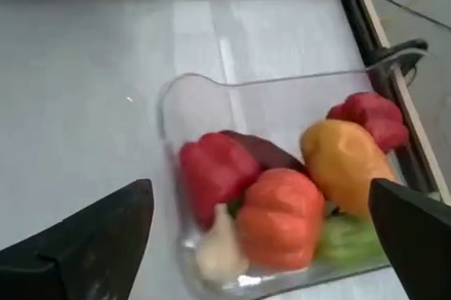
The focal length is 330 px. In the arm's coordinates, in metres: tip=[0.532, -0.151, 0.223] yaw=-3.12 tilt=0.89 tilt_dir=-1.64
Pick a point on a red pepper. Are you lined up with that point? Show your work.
Red pepper: at (213, 173)
Where the gripper would land if lowered straight down: (220, 272)
Offset right in the picture ≈ -0.010 m
Offset up in the picture ≈ 0.068 m
Picture right, in the arm's axes = (cos(yaw), sin(yaw)) = (cos(-3.12), sin(-3.12)) = (-1.000, -0.022)
Picture up, in the arm's axes = (-sin(yaw), cos(yaw)) = (0.022, -1.000)
Move = offset right × picture right + offset up × picture up = -0.010 × (-1.000, -0.022) + 0.068 × (0.022, -1.000) = (0.011, -0.068) m
Goal = tip + move = (0.532, -0.151) + (0.011, -0.068) = (0.543, -0.219) m
Distance to move = √(0.011² + (-0.068)²) = 0.069 m
Lined up (within 0.02 m)? 0.069 ≥ 0.02, so no
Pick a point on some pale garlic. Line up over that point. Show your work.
Pale garlic: at (218, 244)
Where the gripper would land if lowered straight down: (220, 272)
Offset right in the picture ≈ -0.003 m
Offset up in the picture ≈ 0.018 m
Picture right, in the arm's axes = (cos(yaw), sin(yaw)) = (cos(-3.12), sin(-3.12)) = (-1.000, -0.022)
Picture up, in the arm's axes = (-sin(yaw), cos(yaw)) = (0.022, -1.000)
Move = offset right × picture right + offset up × picture up = -0.003 × (-1.000, -0.022) + 0.018 × (0.022, -1.000) = (0.003, -0.018) m
Goal = tip + move = (0.532, -0.151) + (0.003, -0.018) = (0.535, -0.169) m
Distance to move = √(0.003² + (-0.018)²) = 0.018 m
Lined up before the move (within 0.02 m)? 0.018 < 0.02, so yes
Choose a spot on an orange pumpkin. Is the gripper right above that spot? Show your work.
Orange pumpkin: at (280, 220)
Where the gripper would land if lowered straight down: (220, 272)
Offset right in the picture ≈ 0.038 m
Offset up in the picture ≈ 0.028 m
Picture right, in the arm's axes = (cos(yaw), sin(yaw)) = (cos(-3.12), sin(-3.12)) = (-1.000, -0.022)
Picture up, in the arm's axes = (-sin(yaw), cos(yaw)) = (0.022, -1.000)
Move = offset right × picture right + offset up × picture up = 0.038 × (-1.000, -0.022) + 0.028 × (0.022, -1.000) = (-0.037, -0.029) m
Goal = tip + move = (0.532, -0.151) + (-0.037, -0.029) = (0.495, -0.180) m
Distance to move = √((-0.037)² + (-0.029)²) = 0.047 m
Lined up (within 0.02 m)? 0.047 ≥ 0.02, so no
